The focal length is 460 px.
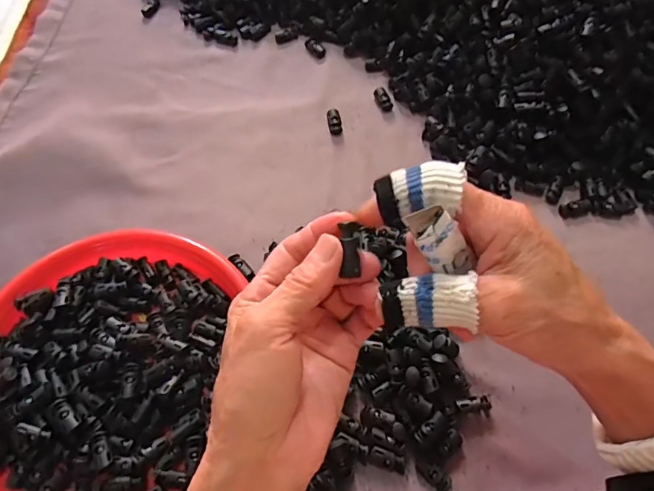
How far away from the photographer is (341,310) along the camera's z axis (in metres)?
0.256

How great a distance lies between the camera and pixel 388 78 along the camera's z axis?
0.522 m

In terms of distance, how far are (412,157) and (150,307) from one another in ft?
0.969

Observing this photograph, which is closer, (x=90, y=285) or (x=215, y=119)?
(x=90, y=285)

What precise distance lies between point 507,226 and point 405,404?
0.669 feet

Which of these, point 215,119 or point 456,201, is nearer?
point 456,201

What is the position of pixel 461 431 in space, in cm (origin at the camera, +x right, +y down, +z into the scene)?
(10.6, 14.7, 36.4)

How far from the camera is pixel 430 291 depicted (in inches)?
8.18

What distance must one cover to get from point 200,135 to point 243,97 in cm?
6.6

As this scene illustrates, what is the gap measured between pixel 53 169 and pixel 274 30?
0.983ft

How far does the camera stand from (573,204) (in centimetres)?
43.7

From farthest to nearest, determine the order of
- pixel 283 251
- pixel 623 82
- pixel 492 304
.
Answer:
pixel 623 82, pixel 283 251, pixel 492 304

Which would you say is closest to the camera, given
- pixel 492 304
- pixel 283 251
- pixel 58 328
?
pixel 492 304

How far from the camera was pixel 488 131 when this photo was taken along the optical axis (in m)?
0.457

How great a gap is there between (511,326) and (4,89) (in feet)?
1.995

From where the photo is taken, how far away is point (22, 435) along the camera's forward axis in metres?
0.348

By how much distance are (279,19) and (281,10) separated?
0.010 meters

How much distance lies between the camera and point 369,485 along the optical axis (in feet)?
1.151

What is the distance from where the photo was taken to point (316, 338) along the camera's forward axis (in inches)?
9.78

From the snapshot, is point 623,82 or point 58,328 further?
point 623,82

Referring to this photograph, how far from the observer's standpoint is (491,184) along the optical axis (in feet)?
1.503

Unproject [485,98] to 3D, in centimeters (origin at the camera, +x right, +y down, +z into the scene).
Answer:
(16.1, -14.8, 46.5)

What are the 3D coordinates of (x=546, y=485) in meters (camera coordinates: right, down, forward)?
(0.163, 0.178, 0.342)
